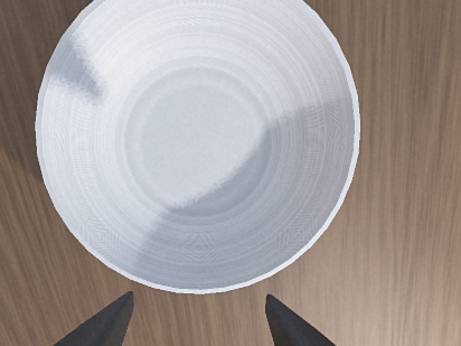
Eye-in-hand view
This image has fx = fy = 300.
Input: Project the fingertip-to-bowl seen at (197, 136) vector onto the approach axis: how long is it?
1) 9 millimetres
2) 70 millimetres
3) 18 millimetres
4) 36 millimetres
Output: 2) 70 millimetres
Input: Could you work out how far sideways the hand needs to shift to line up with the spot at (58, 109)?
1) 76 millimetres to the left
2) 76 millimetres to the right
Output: 1) 76 millimetres to the left
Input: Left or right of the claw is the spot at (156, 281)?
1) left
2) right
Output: 1) left
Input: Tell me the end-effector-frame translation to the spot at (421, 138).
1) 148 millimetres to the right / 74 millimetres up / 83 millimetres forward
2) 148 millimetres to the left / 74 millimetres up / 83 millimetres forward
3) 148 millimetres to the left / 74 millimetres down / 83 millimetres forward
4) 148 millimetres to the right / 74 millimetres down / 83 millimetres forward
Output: 1) 148 millimetres to the right / 74 millimetres up / 83 millimetres forward
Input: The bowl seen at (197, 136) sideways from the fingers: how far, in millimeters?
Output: 2 millimetres to the left.
